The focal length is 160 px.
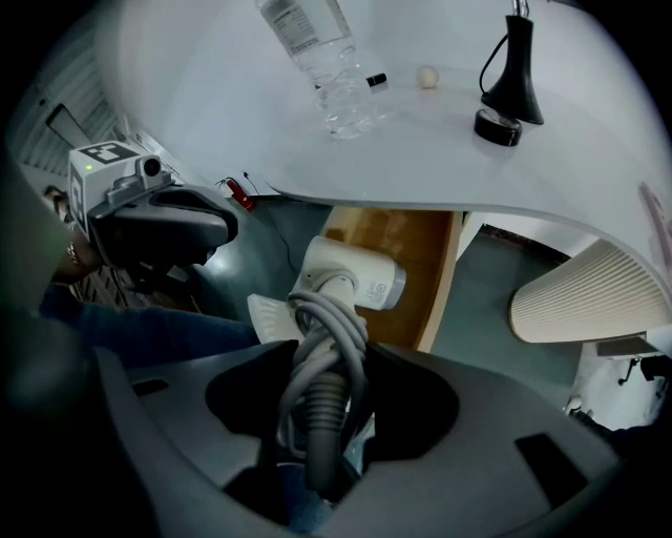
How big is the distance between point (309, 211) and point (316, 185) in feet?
4.100

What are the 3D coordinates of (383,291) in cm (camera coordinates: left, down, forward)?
(-4.4, 2.4, 14.5)

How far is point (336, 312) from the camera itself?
9.2 cm

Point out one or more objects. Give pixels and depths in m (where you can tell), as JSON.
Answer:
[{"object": "open drawer", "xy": [414, 241]}, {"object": "grey cord", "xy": [319, 347]}, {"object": "dryer", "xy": [348, 275], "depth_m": 0.137}, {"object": "bottle", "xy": [319, 62]}]

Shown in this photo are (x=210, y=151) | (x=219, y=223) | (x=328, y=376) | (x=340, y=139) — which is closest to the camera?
(x=328, y=376)

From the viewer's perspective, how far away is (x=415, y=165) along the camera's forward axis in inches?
4.47

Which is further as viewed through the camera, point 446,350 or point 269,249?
point 269,249

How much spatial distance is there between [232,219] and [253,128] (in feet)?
3.465

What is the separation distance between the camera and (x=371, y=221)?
35.1 cm

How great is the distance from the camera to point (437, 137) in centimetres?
11.6

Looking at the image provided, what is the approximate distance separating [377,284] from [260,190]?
65.96 inches

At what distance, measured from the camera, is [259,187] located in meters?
1.353

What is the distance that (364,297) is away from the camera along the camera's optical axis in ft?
0.481

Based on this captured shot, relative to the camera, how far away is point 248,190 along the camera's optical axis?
4.779 feet

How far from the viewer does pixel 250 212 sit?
1.768 metres

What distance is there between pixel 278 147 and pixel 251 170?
119.0 cm

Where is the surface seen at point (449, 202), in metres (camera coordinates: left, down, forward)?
(-0.076, -0.043, 0.090)

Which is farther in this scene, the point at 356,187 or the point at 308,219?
the point at 308,219
